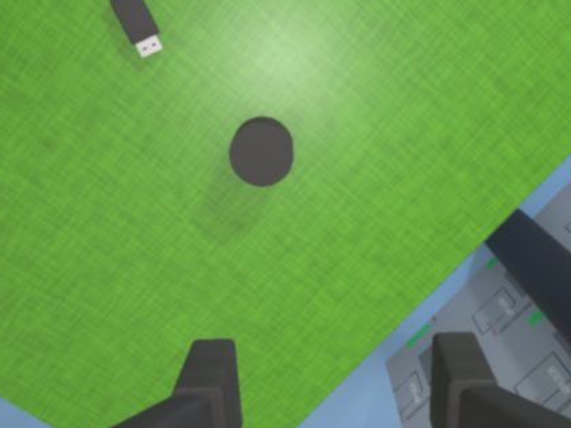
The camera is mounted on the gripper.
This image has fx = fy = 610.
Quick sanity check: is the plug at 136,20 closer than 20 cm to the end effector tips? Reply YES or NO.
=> NO.
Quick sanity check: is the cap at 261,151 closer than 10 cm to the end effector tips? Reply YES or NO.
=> NO.
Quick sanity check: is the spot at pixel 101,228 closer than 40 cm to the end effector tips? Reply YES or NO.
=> YES.
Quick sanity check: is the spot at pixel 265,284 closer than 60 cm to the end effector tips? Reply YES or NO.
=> YES.
